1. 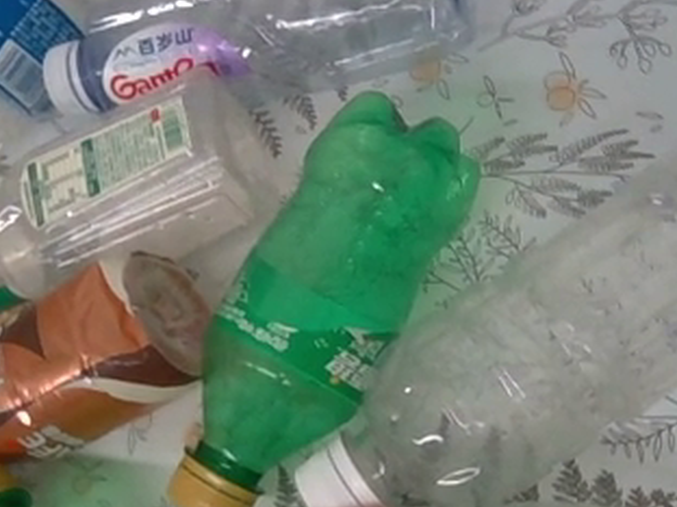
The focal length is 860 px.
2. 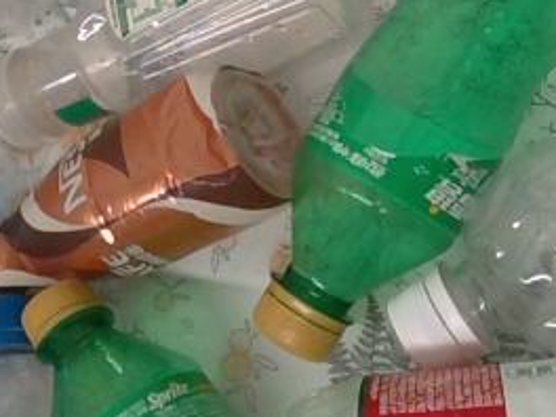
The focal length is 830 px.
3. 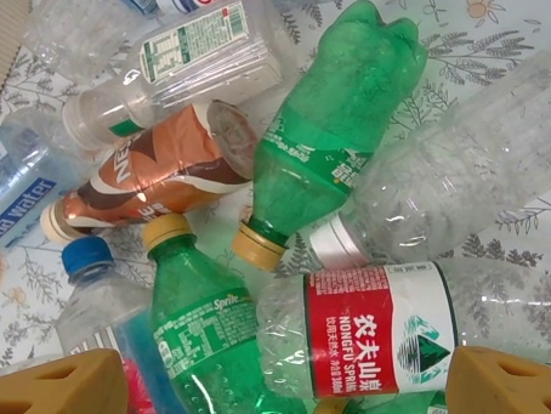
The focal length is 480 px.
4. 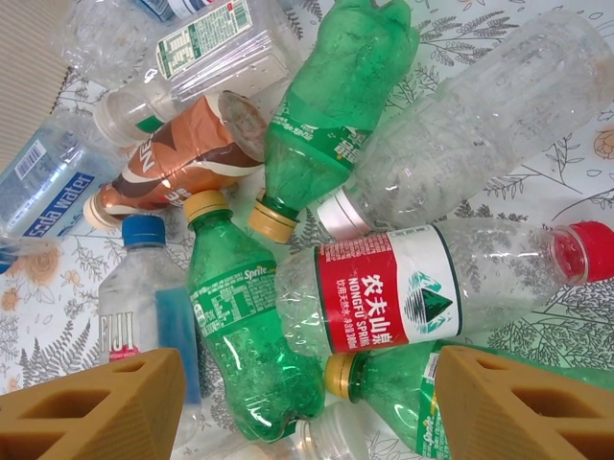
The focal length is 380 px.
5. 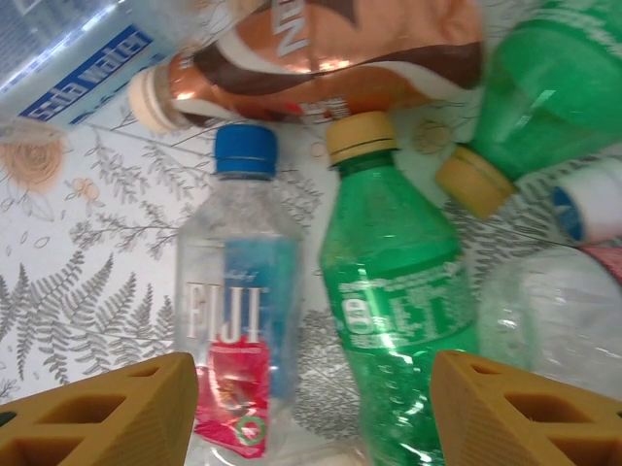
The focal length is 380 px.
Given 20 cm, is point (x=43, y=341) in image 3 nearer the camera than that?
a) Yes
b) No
b
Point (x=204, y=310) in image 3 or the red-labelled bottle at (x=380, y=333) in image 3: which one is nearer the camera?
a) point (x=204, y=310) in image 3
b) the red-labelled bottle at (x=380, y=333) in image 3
b
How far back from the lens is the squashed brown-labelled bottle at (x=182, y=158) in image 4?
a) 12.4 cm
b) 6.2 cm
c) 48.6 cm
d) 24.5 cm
d
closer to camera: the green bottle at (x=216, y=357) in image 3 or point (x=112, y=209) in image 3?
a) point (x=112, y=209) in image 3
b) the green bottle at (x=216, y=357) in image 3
b
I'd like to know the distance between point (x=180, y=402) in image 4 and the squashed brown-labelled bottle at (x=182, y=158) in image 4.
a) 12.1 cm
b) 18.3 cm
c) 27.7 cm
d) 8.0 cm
b
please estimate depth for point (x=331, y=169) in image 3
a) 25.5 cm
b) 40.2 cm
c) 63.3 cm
a
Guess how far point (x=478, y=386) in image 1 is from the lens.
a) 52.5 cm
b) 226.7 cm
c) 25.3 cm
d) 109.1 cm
c
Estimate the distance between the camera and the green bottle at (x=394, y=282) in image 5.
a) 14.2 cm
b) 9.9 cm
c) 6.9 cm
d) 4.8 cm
a
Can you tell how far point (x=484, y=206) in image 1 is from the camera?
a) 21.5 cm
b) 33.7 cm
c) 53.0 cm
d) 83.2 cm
b
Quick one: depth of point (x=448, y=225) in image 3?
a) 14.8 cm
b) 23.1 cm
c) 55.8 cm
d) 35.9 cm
b
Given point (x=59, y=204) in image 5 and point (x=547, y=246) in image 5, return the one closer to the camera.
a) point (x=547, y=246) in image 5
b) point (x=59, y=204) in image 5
a
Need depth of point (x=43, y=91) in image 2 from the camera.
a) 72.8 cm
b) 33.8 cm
b
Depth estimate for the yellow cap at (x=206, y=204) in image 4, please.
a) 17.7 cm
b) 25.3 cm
b
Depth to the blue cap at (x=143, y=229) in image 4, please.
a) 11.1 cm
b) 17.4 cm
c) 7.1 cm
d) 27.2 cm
d
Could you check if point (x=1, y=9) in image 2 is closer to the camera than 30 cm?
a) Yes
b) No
b
